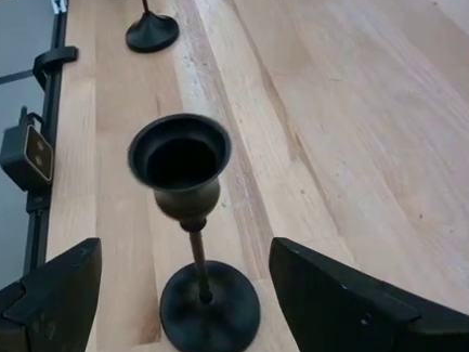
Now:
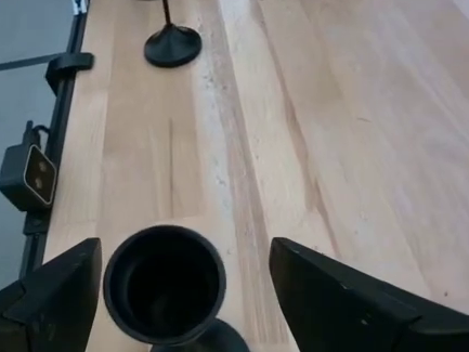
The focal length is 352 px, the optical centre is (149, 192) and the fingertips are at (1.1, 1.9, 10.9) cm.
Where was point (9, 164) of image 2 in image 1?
[8, 143]
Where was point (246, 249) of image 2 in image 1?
[239, 200]
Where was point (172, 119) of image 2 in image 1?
[158, 96]
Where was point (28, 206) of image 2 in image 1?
[30, 183]
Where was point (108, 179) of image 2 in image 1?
[103, 154]
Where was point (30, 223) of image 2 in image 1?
[32, 201]
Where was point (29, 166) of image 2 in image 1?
[29, 143]
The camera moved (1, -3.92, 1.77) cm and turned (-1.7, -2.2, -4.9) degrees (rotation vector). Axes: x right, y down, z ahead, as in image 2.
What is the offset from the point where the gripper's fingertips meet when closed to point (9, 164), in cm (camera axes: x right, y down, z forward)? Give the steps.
Same point in image 1: (8, 143)
Lens distortion: small
Corrected for the turn = (8, 143) rotated by (1.7, 2.2, 4.9) degrees = (28, 122)
Disparity in y = 122 - 164 = -42 px
Pixels from centre = 122 - 192 = -70 px
Depth = (focal length · move down - pixels from centre · move ahead) / disparity = (352 · (-3.92) - (-70) · 1.77) / (-42) = (-1379.84 - (-123.9)) / (-42) = -1255.94 / (-42) = 29.9 cm
Right of the camera ≈ -12.1 cm
Down from the camera ≈ -2.4 cm
From the fingertips = (right, down, depth) - fingertips = (-12.1, -2.4, 29.9) - (1.1, 1.9, 10.9) = (-13.2, -4.3, 19.0) cm
Is that point where the fingertips would close? no
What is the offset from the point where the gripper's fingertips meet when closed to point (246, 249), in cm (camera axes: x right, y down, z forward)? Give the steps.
Same point in image 1: (239, 200)
Lens distortion: small
Corrected for the turn = (239, 200) rotated by (1.7, 2.2, 4.9) degrees = (253, 198)
Disparity in y = 198 - 249 = -51 px
Pixels from centre = 198 - 192 = 6 px
Depth = (focal length · move down - pixels from centre · move ahead) / disparity = (352 · (-3.92) - 6 · 1.77) / (-51) = (-1379.84 - 10.62) / (-51) = -1390.46 / (-51) = 27.3 cm
Right of the camera = (x - centre x) · depth / focal length = (246 - 149) · 27.3 / 352 = 7.5 cm
Down from the camera = (y - centre y) · depth / focal length = (249 - 192) · 27.3 / 352 = 4.4 cm
From the fingertips = (right, down, depth) - fingertips = (7.5, 4.4, 27.3) - (1.1, 1.9, 10.9) = (6.4, 2.5, 16.4) cm
Is that point where the fingertips would close? no
